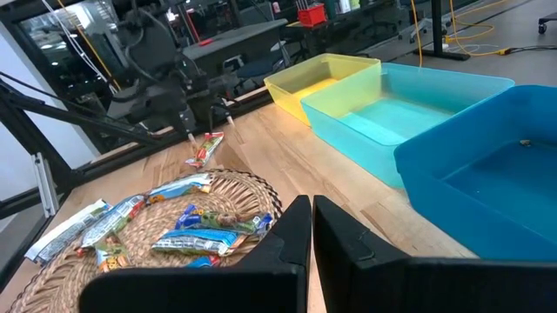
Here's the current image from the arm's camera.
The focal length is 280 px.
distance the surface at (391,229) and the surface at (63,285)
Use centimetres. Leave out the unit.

41.2

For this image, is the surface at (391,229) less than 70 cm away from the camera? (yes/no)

Yes

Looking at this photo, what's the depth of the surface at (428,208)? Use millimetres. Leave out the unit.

275

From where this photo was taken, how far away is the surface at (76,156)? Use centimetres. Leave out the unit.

213.2

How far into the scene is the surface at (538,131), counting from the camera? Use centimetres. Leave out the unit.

32.4

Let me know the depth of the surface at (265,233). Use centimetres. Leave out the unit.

33.9

